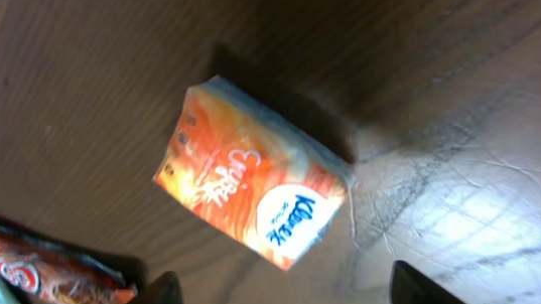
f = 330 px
grip width for the packet @ <247, 171>: 69 mm
viewer distance to the packet @ <247, 171>: 125 mm
